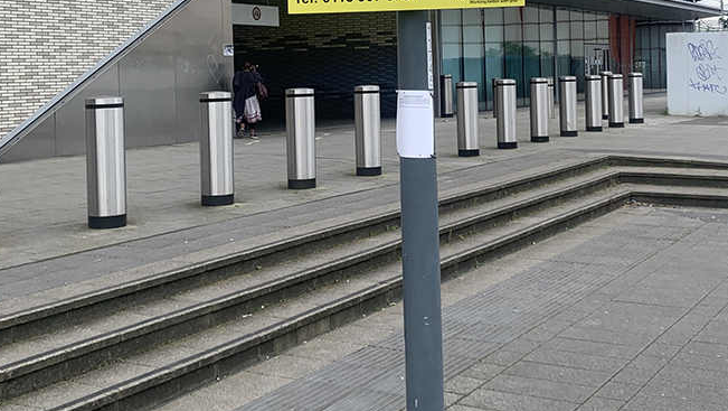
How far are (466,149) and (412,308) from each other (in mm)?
9861

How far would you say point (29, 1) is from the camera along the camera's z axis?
14.9m

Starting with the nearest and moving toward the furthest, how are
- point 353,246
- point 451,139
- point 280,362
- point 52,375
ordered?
point 52,375 < point 280,362 < point 353,246 < point 451,139

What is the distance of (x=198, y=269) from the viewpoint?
21.0ft

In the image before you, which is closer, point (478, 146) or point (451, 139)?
point (478, 146)

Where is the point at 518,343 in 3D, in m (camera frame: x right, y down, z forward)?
(0.99, 0.88, 6.18)

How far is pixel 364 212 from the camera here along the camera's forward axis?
28.7 feet

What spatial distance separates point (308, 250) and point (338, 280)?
42 cm

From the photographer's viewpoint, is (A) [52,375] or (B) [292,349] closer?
(A) [52,375]

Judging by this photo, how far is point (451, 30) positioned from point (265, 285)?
22.5m

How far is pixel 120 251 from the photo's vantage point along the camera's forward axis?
7.11 meters

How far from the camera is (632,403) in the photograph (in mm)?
5007

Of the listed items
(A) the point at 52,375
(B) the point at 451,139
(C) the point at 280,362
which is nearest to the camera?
(A) the point at 52,375

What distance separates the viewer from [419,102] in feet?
13.5

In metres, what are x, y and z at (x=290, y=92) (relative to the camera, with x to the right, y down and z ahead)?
(-0.81, -1.24, 10.45)

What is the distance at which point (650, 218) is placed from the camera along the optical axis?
35.9 feet

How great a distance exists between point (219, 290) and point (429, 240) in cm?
259

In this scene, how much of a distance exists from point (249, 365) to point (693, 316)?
3152 mm

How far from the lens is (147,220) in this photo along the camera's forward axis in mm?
8548

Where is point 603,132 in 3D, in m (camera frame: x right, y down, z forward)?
(4.64, -1.41, 18.42)

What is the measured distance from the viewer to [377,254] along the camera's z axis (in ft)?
25.4

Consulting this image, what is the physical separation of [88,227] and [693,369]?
5003 mm

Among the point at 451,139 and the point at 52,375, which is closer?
the point at 52,375
